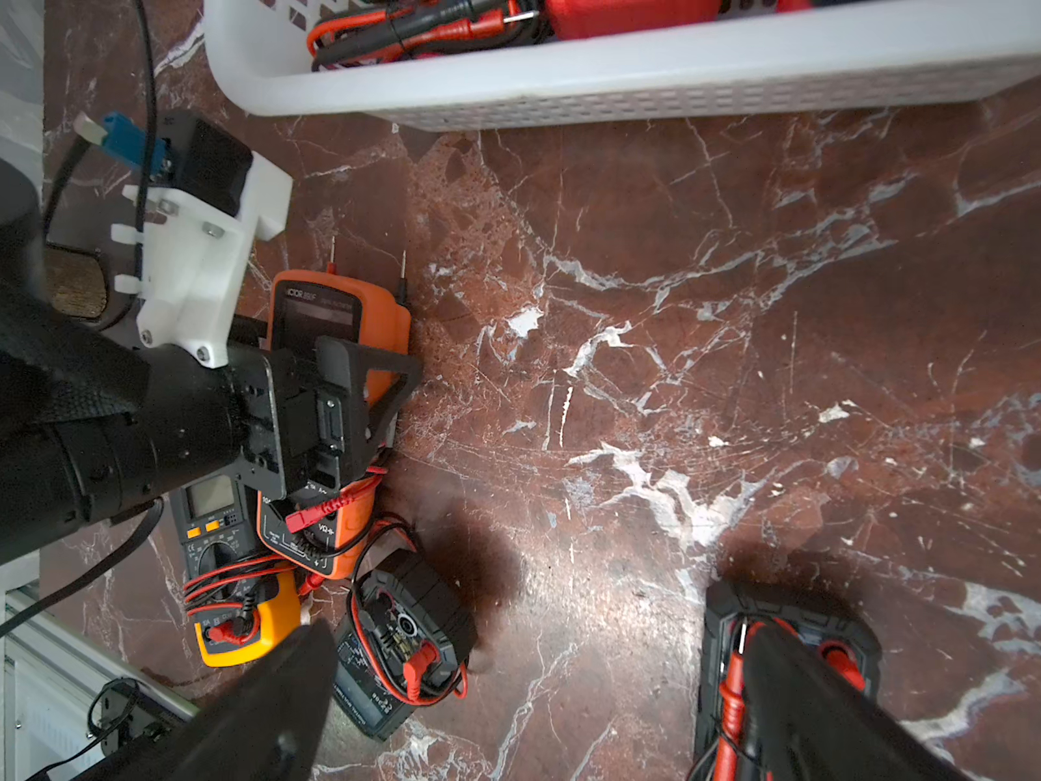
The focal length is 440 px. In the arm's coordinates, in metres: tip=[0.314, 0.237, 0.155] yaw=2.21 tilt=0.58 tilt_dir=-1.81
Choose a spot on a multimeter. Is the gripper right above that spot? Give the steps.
Multimeter: pixel (241, 595)
Where the gripper would land: (646, 488)
Gap right in the picture ≈ -0.259 m
Gap up in the picture ≈ -0.083 m
Picture right, in the arm's axes = (cos(yaw), sin(yaw)) = (cos(2.21), sin(2.21)) = (-0.597, 0.803)
Picture up, in the arm's axes = (-sin(yaw), cos(yaw)) = (-0.803, -0.597)
Move = gap right * picture right + gap up * picture up = -0.259 * (-0.597, 0.803) + (-0.083) * (-0.803, -0.597) = (0.221, -0.158) m
Target = tip + move = (0.314, 0.237) + (0.221, -0.158) = (0.535, 0.079) m
Distance to move = sqrt(0.221^2 + (-0.158)^2) = 0.272 m
Lined up (within 0.02 m)? 0.272 >= 0.02, so no
